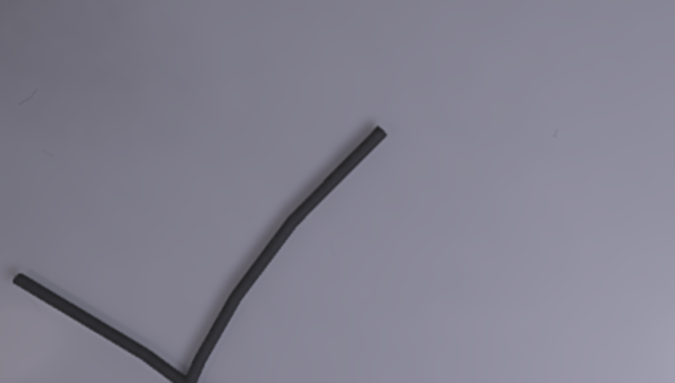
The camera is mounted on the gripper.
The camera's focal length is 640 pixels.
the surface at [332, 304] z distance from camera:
0.282 m
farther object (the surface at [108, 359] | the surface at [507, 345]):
the surface at [108, 359]
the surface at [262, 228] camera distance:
0.287 m
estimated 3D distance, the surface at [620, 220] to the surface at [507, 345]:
0.072 m
